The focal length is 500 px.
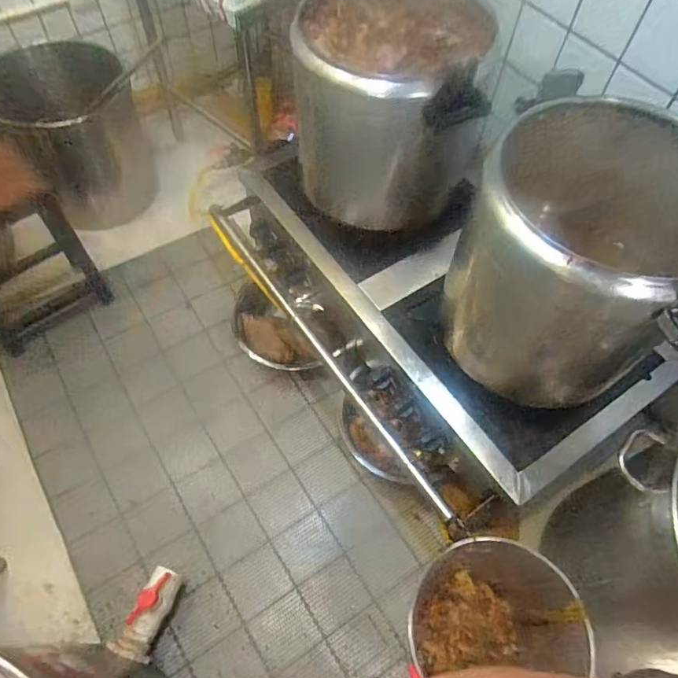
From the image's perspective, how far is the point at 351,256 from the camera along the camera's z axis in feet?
4.56

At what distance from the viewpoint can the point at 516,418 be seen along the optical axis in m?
1.16

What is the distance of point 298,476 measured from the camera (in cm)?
143.2

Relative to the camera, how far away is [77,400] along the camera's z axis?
61.93 inches

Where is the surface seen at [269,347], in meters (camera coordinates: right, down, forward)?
(-0.220, 0.028, 1.587)

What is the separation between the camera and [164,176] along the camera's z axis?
2127 millimetres

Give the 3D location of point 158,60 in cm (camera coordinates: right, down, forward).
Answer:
(-68.8, -105.7, 196.2)

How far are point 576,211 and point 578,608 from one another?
0.88 metres

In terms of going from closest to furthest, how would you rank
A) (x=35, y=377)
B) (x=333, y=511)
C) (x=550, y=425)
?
(x=550, y=425)
(x=333, y=511)
(x=35, y=377)

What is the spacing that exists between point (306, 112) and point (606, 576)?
4.094 ft

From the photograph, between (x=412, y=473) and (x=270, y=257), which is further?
(x=270, y=257)

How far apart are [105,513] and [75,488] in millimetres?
122

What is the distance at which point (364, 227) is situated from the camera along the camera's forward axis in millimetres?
1355

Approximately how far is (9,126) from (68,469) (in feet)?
3.81

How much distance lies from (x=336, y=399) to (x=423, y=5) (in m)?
1.05

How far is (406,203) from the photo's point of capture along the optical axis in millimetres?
1308

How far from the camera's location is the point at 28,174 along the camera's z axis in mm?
1608

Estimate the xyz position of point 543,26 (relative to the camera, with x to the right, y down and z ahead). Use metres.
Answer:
(0.526, -0.803, 1.328)

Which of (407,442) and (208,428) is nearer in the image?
(407,442)

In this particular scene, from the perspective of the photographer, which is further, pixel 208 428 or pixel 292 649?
pixel 208 428

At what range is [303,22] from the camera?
1.12 m

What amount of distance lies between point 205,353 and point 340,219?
64.8 cm

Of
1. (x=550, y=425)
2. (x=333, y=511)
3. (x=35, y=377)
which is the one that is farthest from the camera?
(x=35, y=377)
